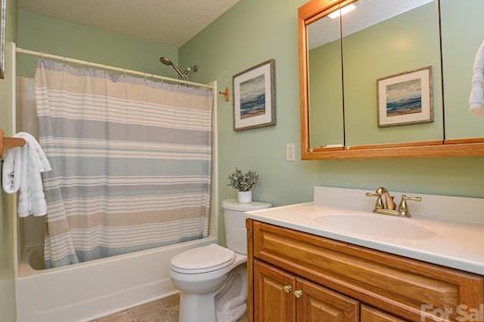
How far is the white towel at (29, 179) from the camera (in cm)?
116.9
